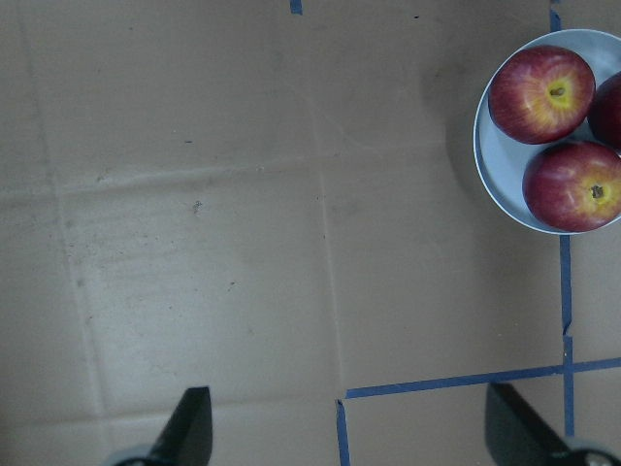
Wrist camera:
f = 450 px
Question: To tow the plate near x=501, y=157 toward the nearer side edge of the picture, do you pull it right?
Answer: yes

Question: If the robot kept only the left half of the image, would the apple near x=541, y=91 still be visible?
Answer: no

